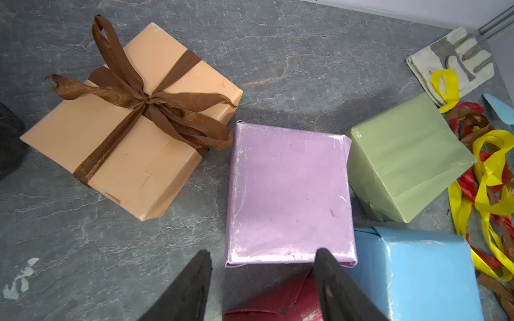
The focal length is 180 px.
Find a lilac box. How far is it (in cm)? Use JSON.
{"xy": [290, 213], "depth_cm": 18.0}
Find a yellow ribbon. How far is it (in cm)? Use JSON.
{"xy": [450, 96], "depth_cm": 38.5}
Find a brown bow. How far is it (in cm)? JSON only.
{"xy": [172, 110], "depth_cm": 19.1}
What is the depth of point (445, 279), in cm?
20.4
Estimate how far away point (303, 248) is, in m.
0.17
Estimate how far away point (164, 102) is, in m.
0.18
